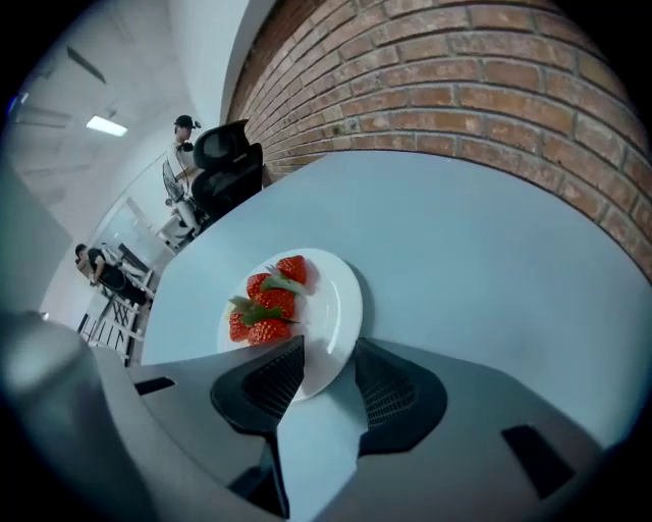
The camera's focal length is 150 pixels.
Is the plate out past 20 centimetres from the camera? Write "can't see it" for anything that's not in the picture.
No.
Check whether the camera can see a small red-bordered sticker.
No.
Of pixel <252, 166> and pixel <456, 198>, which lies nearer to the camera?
Pixel <456, 198>.
